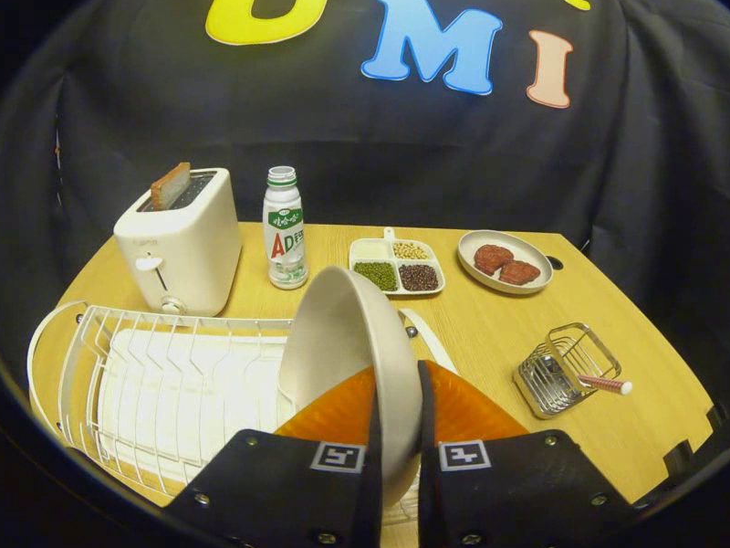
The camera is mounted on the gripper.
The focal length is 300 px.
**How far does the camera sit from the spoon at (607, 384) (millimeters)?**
200 mm

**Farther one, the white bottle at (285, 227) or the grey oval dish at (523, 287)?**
the grey oval dish

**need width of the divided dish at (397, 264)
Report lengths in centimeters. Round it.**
15 cm

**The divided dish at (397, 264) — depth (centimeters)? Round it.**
49 cm

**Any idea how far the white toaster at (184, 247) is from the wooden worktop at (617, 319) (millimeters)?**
657 mm

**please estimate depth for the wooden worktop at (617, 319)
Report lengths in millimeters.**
430 mm

